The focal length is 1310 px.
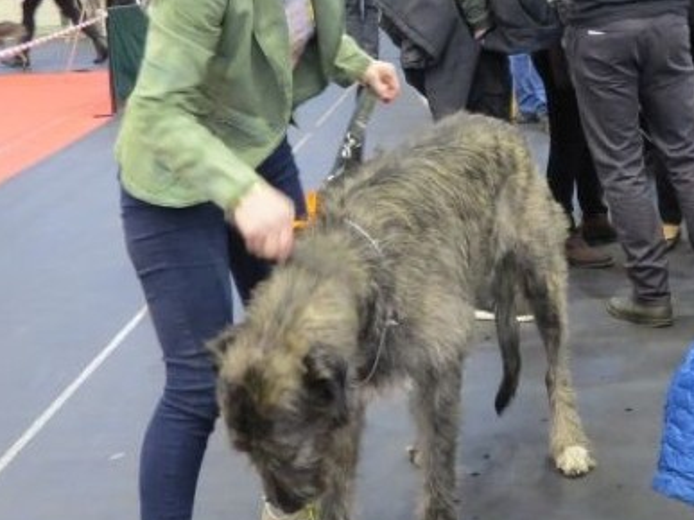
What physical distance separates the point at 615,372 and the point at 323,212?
1.65m

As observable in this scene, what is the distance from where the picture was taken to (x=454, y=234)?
2.88m

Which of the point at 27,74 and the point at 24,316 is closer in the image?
the point at 24,316

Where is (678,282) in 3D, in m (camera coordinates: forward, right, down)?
(4.69, 1.21, 0.09)

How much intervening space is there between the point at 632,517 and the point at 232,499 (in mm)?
1003

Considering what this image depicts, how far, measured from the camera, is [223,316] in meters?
2.57

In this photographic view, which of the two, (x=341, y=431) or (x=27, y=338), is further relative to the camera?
(x=27, y=338)

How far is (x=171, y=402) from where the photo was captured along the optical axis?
8.47 feet

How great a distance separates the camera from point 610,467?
3.42m

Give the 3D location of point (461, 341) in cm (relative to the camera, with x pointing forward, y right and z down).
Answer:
(275, 24, 17)

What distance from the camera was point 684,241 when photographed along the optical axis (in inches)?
201

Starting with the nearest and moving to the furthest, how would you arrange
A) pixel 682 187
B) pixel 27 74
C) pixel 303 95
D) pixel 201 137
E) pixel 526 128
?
pixel 201 137
pixel 303 95
pixel 682 187
pixel 526 128
pixel 27 74

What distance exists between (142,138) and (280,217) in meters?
0.40

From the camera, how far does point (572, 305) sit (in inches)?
180

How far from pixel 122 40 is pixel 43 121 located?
0.88 m

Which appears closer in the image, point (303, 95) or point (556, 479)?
point (303, 95)

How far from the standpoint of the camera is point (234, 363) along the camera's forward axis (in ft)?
7.46

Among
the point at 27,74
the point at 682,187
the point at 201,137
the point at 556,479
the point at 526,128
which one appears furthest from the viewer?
the point at 27,74

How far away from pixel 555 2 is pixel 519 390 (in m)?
1.38

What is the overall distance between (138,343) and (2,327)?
1.93 feet

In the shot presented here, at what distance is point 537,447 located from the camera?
3.59 meters

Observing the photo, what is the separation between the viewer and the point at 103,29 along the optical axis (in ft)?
35.3

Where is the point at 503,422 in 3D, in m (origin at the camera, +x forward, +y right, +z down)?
(3.75, 0.45, 0.46)
